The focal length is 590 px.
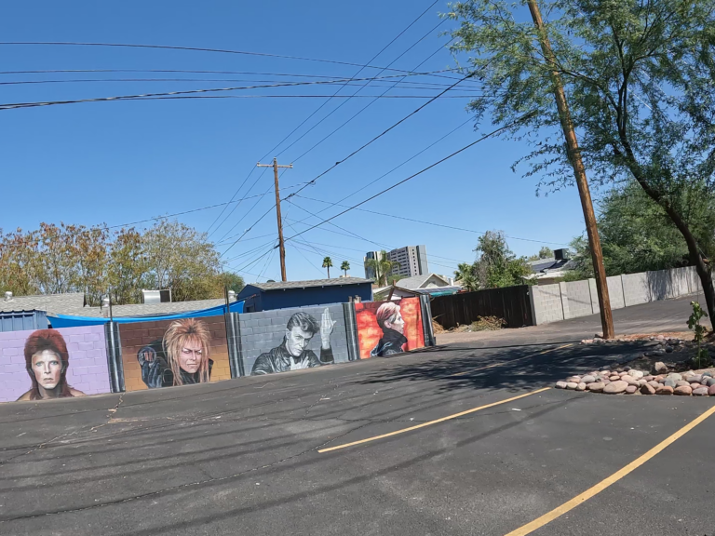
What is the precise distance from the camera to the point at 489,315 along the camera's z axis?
99.7ft

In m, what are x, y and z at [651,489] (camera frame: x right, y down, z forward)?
(2.49, 1.89, 5.12)

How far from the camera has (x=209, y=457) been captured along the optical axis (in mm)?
7105

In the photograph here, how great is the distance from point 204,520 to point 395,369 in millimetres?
10119

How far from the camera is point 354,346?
62.8ft

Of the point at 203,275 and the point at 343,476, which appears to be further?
the point at 203,275

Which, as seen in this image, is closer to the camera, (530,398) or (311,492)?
(311,492)

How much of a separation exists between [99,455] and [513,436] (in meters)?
5.26

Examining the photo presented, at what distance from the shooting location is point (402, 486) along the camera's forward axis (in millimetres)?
5568

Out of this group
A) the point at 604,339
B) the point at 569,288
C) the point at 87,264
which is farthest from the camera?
the point at 87,264

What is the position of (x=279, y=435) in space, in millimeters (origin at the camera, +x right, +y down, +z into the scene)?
(-1082, 2321, 8150)

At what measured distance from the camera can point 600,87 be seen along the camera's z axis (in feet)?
38.1

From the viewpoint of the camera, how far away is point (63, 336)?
14820 mm

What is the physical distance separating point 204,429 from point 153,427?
3.65 feet

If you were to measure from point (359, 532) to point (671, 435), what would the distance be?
4133 mm

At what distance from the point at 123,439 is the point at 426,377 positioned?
644 cm

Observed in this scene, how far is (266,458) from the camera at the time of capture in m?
6.89

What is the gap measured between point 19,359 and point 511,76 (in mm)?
13411

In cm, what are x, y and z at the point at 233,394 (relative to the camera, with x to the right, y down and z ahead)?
(-276, 280, 1298)

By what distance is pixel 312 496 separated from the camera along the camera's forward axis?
17.9 ft

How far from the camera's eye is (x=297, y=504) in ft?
17.2

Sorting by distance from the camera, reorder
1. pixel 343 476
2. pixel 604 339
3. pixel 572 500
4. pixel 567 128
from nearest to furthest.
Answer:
pixel 572 500
pixel 343 476
pixel 567 128
pixel 604 339
